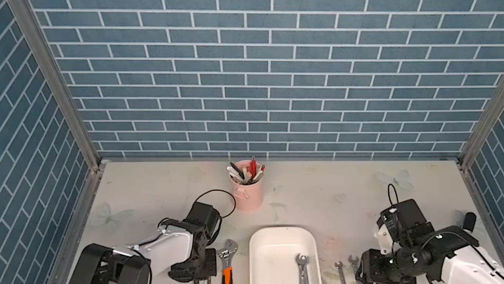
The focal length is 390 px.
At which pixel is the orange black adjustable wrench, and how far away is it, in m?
(230, 247), 1.019 m
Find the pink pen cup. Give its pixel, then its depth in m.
(244, 197), 1.045 m
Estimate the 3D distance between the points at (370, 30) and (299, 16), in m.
0.175
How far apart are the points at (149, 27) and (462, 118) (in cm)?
90.5
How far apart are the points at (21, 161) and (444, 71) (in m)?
1.071
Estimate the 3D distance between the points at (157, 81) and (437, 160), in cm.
89.8
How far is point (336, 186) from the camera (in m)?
1.165
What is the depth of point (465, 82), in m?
1.064
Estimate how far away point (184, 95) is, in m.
1.089
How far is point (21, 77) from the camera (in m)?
0.913
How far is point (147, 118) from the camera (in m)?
1.149
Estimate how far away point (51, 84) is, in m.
1.022
